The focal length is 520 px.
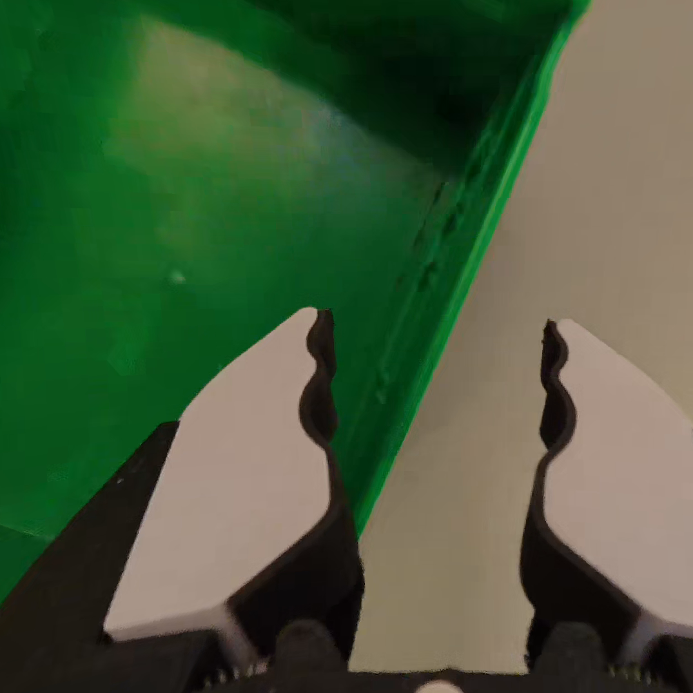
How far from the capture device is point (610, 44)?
0.835ft

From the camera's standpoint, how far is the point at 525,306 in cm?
26.2

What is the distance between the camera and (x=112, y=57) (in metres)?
0.256

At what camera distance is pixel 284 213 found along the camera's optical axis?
0.848ft

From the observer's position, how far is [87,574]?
7.2 centimetres

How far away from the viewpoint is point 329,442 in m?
0.087

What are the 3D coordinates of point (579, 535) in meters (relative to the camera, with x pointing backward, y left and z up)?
(-0.066, -0.032, -0.026)

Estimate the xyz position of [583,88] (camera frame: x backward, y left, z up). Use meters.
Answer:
(-0.256, -0.126, 0.134)

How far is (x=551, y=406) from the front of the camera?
0.292ft

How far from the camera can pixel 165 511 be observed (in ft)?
0.259

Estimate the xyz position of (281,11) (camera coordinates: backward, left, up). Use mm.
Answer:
(-247, 25, 150)

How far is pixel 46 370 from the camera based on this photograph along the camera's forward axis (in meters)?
0.262
